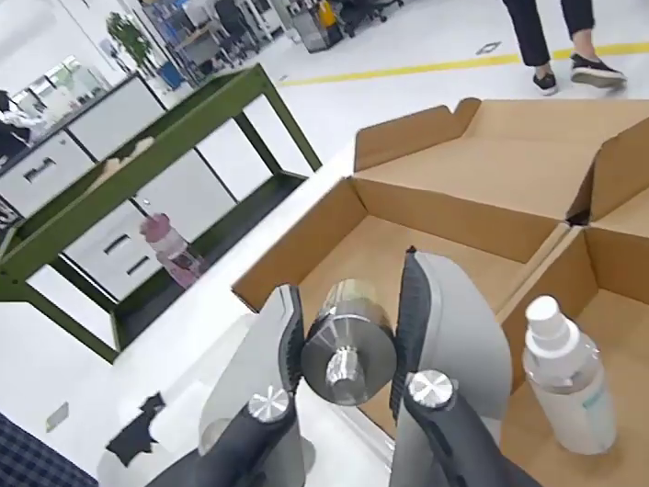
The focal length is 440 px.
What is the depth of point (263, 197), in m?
1.30
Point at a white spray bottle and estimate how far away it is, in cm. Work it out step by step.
Location: (569, 382)
Edges: (533, 390), (602, 363)
Size in the image = sqrt((602 - 533)**2 + (390 - 363)**2) = 74 px
Physical size ~ 3.8 cm
Depth = focal length * physical size / size in the image = 440 * 3.8 / 74 = 22.6 cm
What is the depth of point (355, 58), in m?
3.44
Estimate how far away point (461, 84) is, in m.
2.14
